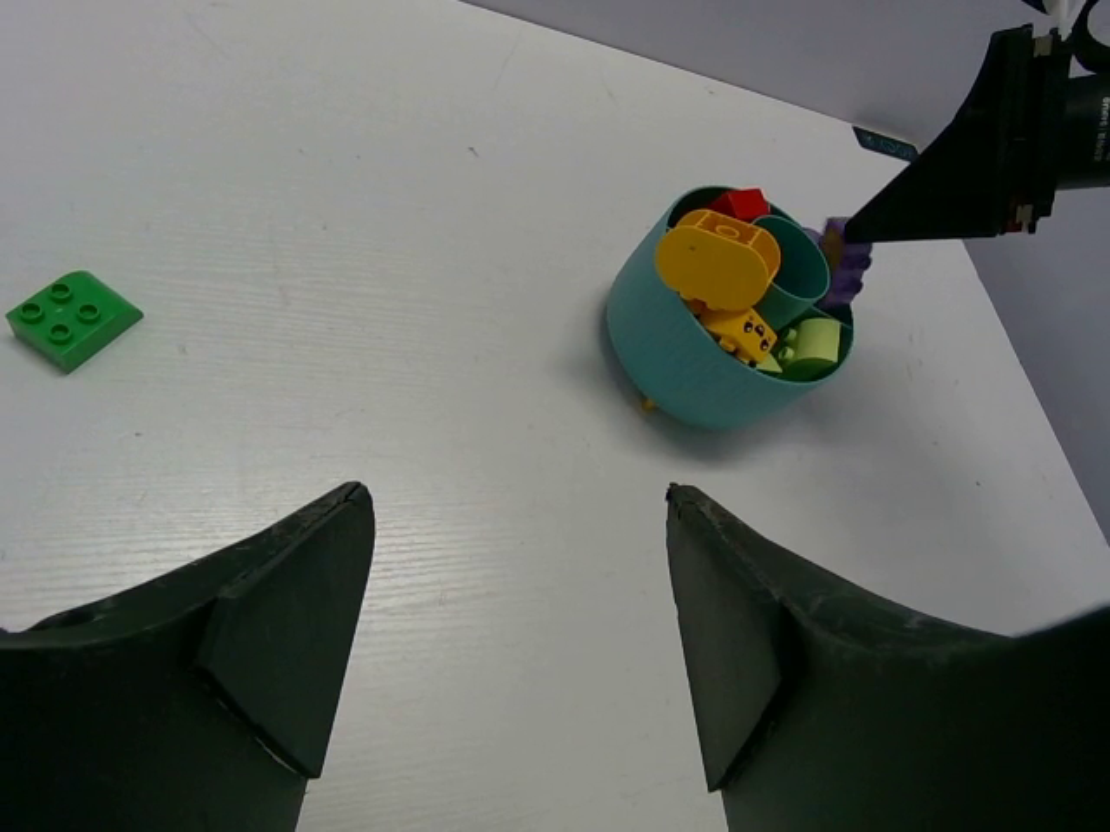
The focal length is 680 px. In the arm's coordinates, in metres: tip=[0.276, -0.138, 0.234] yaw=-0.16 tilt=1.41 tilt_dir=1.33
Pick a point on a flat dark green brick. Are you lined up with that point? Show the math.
Flat dark green brick: at (75, 319)
Where the gripper would land, going straight down: (334, 660)
Gap right in the image ≈ -0.149 m
Gap up in the image ≈ 0.142 m
Image right, in the arm's axes = (cos(yaw), sin(yaw)) = (cos(-0.16), sin(-0.16)) = (0.987, -0.159)
Image up, in the arm's axes = (-sin(yaw), cos(yaw)) = (0.159, 0.987)
Move = gap right × image right + gap up × image up = -0.149 × (0.987, -0.159) + 0.142 × (0.159, 0.987) = (-0.124, 0.164) m
New position = tip + move = (0.276, -0.138) + (-0.124, 0.164) = (0.152, 0.026) m
Length of the move = √((-0.124)² + 0.164²) = 0.206 m
Lined up (within 0.02 m)? 0.206 ≥ 0.02, so no
